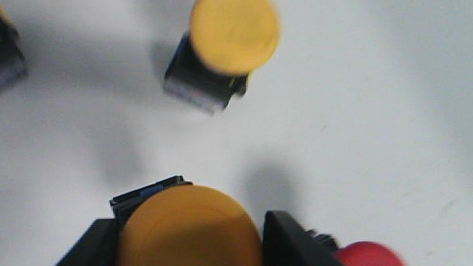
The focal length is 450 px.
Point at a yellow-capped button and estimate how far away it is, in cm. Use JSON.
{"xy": [187, 261], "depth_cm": 10.6}
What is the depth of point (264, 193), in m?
0.270
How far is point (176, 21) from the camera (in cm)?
27.6
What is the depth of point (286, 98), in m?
0.282
